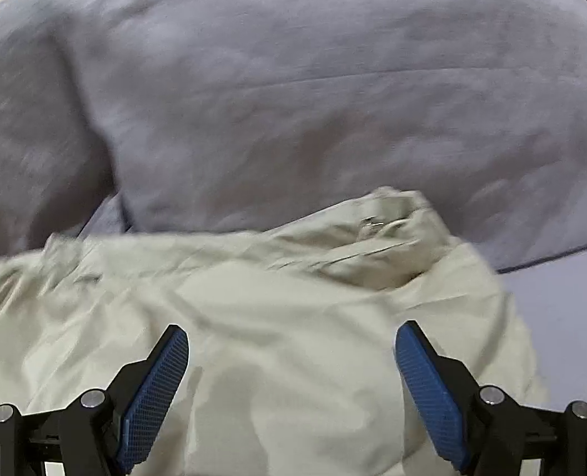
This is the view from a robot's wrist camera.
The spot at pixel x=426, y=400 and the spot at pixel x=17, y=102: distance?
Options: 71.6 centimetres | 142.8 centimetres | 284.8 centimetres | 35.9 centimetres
35.9 centimetres
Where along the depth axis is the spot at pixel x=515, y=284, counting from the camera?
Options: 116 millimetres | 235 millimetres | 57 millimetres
235 millimetres
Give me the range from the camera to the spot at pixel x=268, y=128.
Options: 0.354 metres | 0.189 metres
0.189 metres
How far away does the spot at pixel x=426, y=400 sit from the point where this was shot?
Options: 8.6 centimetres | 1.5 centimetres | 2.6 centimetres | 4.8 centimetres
8.6 centimetres
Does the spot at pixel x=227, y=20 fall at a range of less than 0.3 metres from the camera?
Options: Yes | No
Yes
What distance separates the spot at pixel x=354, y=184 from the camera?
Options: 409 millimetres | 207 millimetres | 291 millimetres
207 millimetres
